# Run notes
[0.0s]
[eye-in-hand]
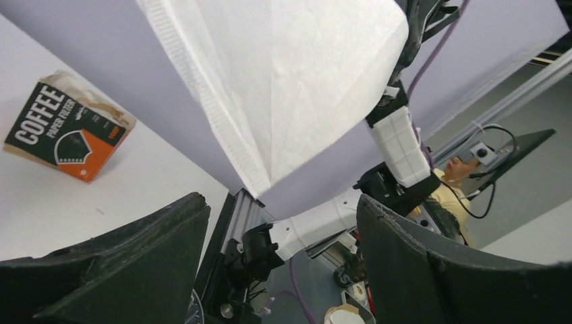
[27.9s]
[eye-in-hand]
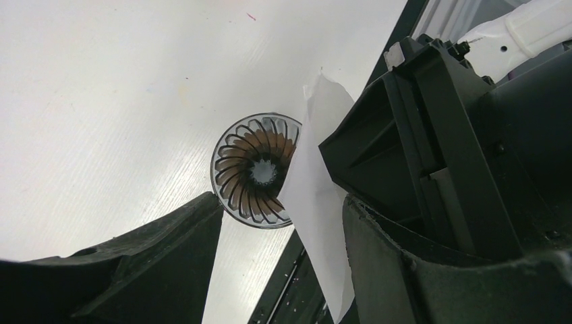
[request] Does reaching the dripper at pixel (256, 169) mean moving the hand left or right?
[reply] left
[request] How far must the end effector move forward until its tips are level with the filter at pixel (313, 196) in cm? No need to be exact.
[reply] 1cm
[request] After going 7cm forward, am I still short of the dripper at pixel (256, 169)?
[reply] yes
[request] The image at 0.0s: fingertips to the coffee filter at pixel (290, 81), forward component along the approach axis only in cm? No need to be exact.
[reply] 1cm
